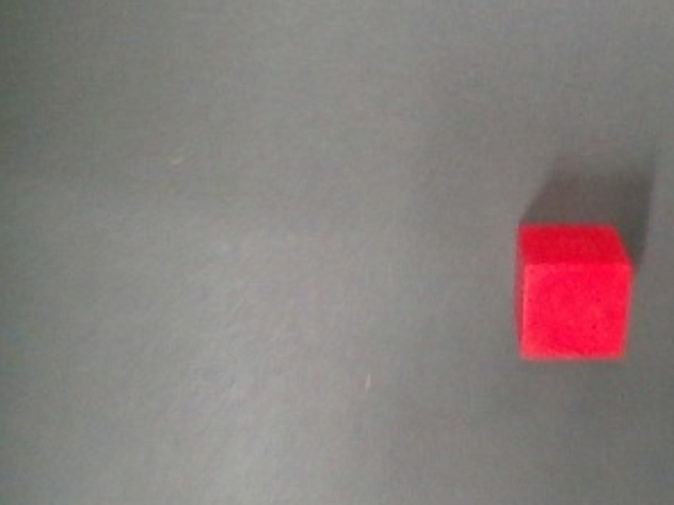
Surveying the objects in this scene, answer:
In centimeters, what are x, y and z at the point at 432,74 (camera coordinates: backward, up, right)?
(-30.0, 6.0, 3.3)

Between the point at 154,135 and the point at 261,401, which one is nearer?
the point at 154,135

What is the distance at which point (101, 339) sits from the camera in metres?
0.345

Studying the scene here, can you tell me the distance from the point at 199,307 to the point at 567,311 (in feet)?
0.451

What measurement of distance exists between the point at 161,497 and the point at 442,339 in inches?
5.28

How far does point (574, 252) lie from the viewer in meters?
0.285

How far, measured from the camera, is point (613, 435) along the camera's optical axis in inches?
13.28

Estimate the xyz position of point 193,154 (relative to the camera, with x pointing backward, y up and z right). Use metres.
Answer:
(-0.318, 0.034, -0.049)

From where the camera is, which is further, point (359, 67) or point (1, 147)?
point (1, 147)

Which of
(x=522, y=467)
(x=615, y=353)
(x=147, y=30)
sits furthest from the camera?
(x=522, y=467)

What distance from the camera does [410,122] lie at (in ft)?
1.006

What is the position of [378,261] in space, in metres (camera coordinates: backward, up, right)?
(-0.325, -0.004, 0.016)

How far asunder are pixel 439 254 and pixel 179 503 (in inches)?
5.94

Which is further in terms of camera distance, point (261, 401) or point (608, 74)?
point (261, 401)

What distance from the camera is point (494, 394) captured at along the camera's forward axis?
1.107 ft

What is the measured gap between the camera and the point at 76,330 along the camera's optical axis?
34.5 centimetres

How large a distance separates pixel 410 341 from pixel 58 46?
0.159 metres

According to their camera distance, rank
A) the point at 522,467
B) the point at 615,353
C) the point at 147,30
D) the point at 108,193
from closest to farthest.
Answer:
1. the point at 615,353
2. the point at 147,30
3. the point at 108,193
4. the point at 522,467

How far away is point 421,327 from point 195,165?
101mm

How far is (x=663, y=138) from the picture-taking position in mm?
298

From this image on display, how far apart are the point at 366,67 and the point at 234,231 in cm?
7.6

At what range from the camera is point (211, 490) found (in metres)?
0.363

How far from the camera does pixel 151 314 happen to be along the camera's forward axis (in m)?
0.340
